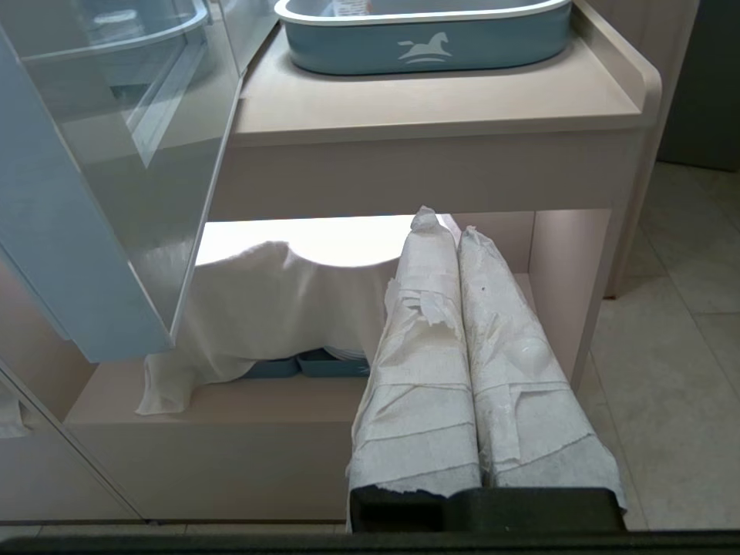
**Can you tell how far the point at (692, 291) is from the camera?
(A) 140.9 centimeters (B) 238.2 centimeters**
A

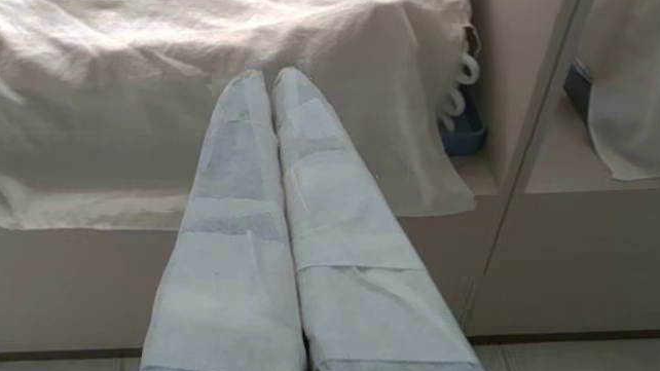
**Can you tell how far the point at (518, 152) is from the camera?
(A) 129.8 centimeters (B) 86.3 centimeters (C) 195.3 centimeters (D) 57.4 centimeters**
B

